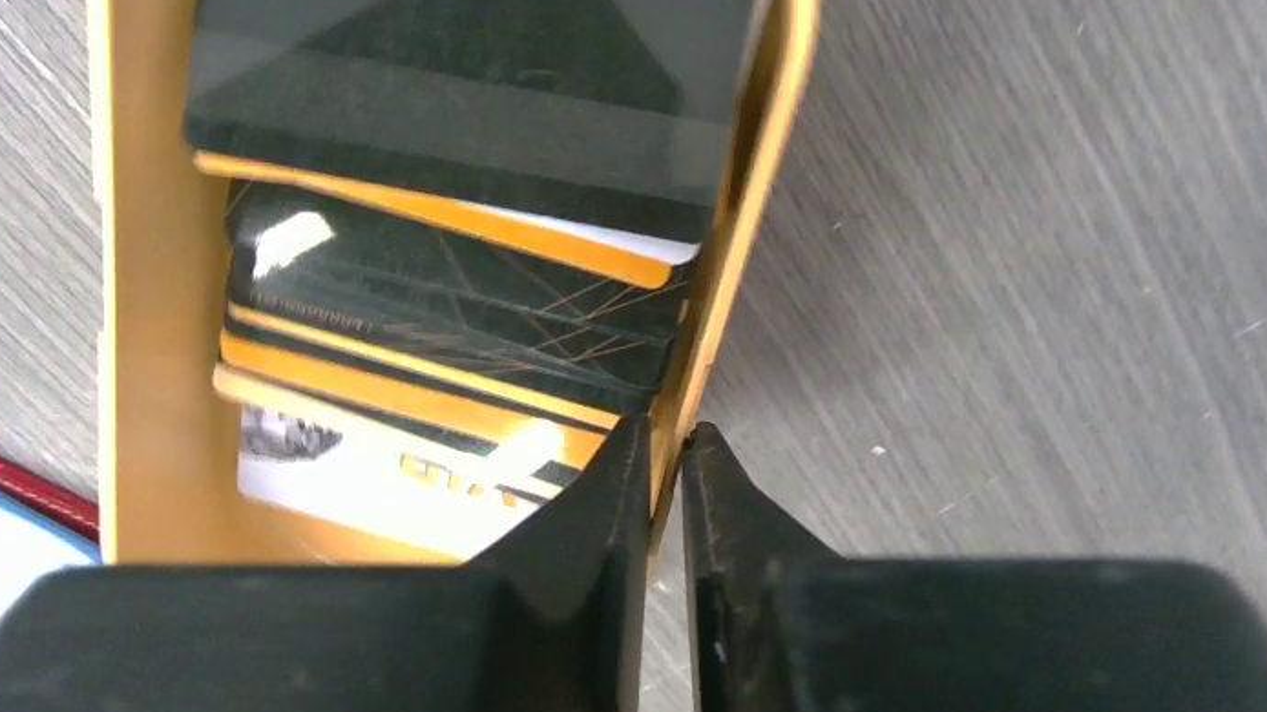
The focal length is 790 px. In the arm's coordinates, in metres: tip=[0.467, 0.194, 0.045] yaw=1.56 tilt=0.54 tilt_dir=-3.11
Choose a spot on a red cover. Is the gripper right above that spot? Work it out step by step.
Red cover: pixel (61, 504)
Where the gripper would land: (668, 379)
Offset right in the picture ≈ -0.153 m
Offset up in the picture ≈ -0.037 m
Picture right, in the arm's axes = (cos(yaw), sin(yaw)) = (cos(1.56), sin(1.56)) = (0.011, 1.000)
Picture up, in the arm's axes = (-sin(yaw), cos(yaw)) = (-1.000, 0.011)
Move = offset right × picture right + offset up × picture up = -0.153 × (0.011, 1.000) + (-0.037) × (-1.000, 0.011) = (0.035, -0.153) m
Target = tip + move = (0.467, 0.194) + (0.035, -0.153) = (0.502, 0.041) m
Length of the move = √(0.035² + (-0.153)²) = 0.157 m
Lined up (within 0.02 m)? 0.157 ≥ 0.02, so no
